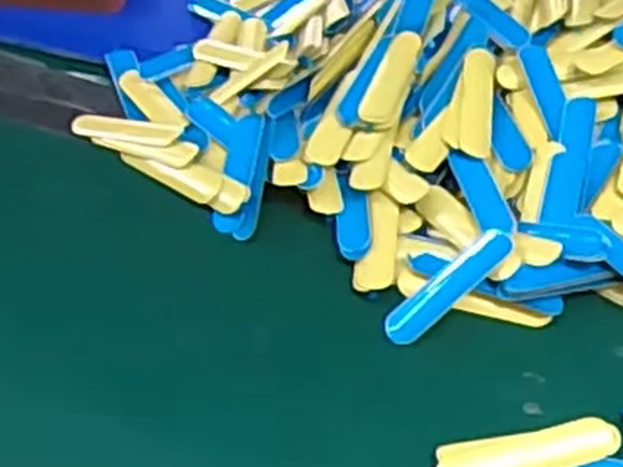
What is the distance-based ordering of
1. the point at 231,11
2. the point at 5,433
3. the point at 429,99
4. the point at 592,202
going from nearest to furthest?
the point at 5,433
the point at 592,202
the point at 429,99
the point at 231,11

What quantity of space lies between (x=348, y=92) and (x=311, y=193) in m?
0.056

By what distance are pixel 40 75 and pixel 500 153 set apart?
0.771 ft

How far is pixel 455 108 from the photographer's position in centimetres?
42.8

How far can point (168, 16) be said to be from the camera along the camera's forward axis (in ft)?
1.755

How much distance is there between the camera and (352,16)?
1.563 feet

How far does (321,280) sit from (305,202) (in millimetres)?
41

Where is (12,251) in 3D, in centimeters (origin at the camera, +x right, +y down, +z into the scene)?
(-12.5, 0.8, 40.7)

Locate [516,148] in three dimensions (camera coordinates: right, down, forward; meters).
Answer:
(0.089, -0.037, 0.414)

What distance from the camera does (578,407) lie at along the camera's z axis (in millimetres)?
341

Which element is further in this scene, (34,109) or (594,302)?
(34,109)

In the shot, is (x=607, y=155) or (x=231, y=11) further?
(x=231, y=11)

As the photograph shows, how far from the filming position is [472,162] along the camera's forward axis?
1.341 ft

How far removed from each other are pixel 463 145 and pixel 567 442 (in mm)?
145

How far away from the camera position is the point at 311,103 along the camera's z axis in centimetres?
43.5

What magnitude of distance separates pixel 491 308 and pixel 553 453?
6.7cm

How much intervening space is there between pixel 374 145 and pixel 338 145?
0.016 m

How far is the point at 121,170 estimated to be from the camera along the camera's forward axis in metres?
0.437

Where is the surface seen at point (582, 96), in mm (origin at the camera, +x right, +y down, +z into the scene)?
(120, -60, 423)

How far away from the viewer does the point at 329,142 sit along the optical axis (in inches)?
16.58

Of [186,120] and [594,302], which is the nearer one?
[594,302]

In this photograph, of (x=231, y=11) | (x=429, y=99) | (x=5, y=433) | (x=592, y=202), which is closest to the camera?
(x=5, y=433)

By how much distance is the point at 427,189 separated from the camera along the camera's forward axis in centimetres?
40.4
